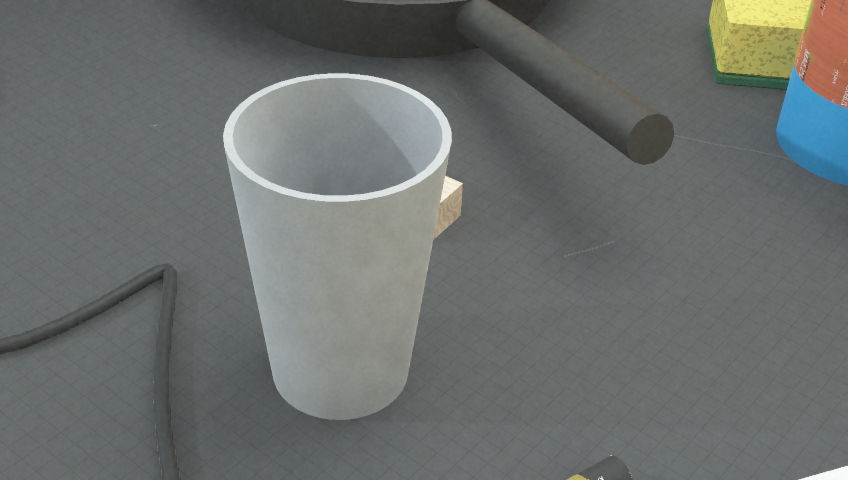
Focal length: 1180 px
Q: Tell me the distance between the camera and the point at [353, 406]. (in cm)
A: around 42.9 cm
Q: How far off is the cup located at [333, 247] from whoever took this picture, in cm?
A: around 37.0 cm
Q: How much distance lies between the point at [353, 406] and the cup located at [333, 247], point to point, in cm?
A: around 8.3 cm
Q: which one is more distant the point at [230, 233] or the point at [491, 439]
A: the point at [230, 233]
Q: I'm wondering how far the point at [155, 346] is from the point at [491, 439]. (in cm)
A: around 13.4 cm
